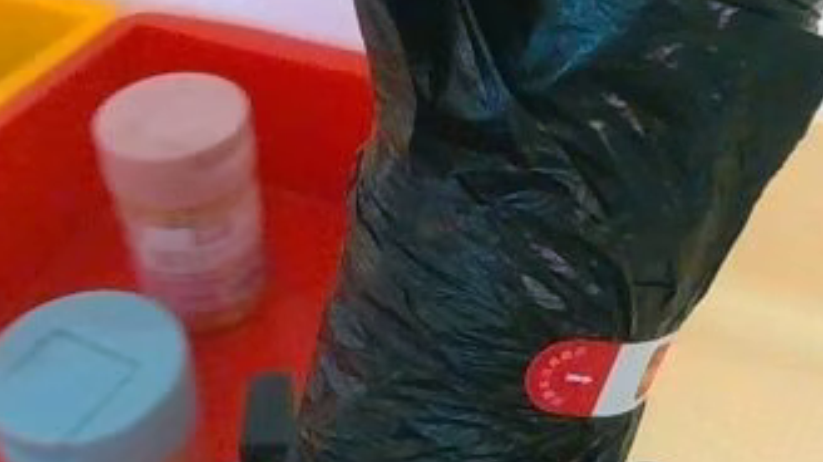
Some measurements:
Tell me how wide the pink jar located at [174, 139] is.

0.047 m.

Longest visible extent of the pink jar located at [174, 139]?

0.088 m.

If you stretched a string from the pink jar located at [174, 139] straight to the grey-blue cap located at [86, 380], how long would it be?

0.099 m.

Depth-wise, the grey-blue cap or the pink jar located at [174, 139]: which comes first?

The grey-blue cap.

